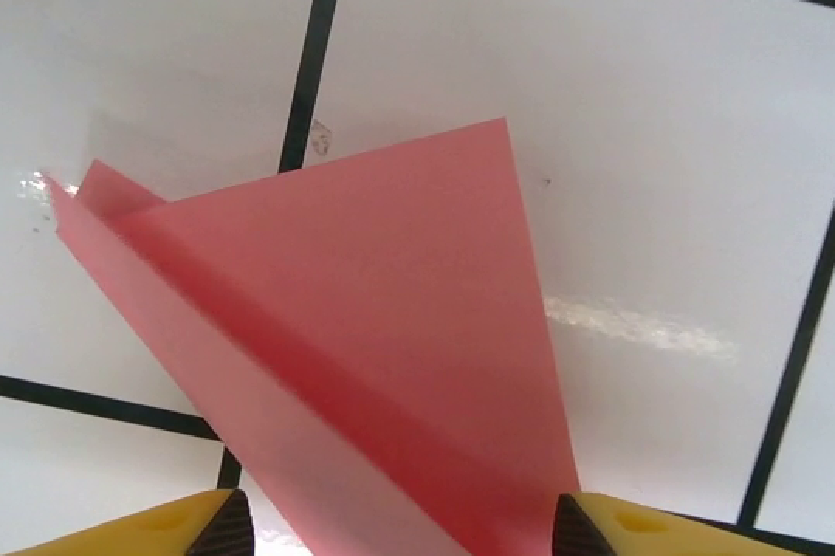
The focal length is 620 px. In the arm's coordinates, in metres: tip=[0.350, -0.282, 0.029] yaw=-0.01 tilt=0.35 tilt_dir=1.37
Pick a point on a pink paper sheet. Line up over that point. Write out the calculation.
Pink paper sheet: pixel (343, 312)
Spot straight below the gripper: (395, 471)
Offset right in the image ≈ -0.009 m
Offset up in the image ≈ 0.030 m
Image right, in the arm's axes = (cos(yaw), sin(yaw)) = (cos(-0.01), sin(-0.01)) = (1.000, -0.010)
Image up, in the arm's axes = (-sin(yaw), cos(yaw)) = (0.010, 1.000)
Move = offset right × image right + offset up × image up = -0.009 × (1.000, -0.010) + 0.030 × (0.010, 1.000) = (-0.009, 0.030) m
Target = tip + move = (0.350, -0.282) + (-0.009, 0.030) = (0.341, -0.252) m
Length of the move = √((-0.009)² + 0.030²) = 0.031 m
Lined up before the move (within 0.02 m)? 0.031 ≥ 0.02, so no
